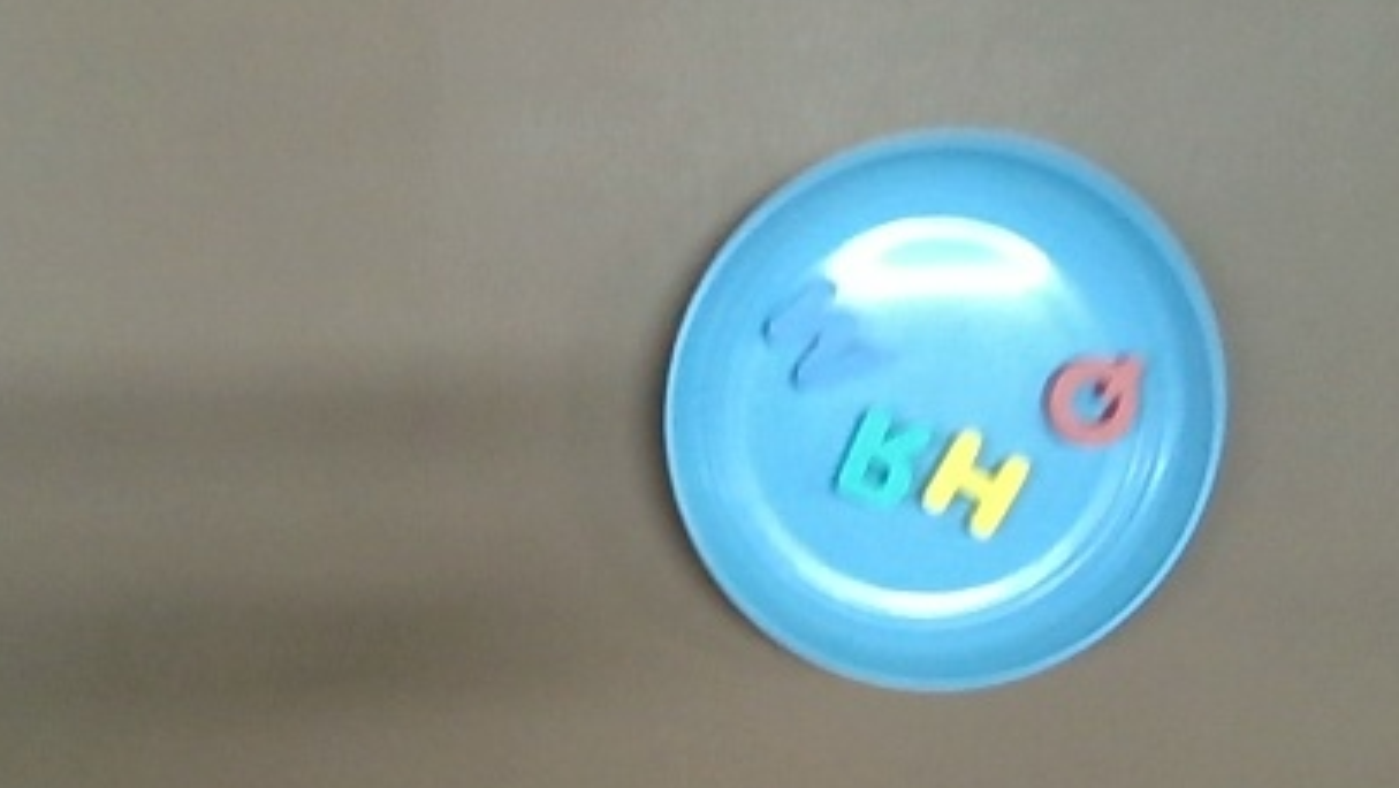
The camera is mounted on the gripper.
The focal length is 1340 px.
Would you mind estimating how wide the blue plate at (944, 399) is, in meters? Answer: 0.198 m
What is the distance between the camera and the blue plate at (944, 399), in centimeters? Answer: 49.2 cm
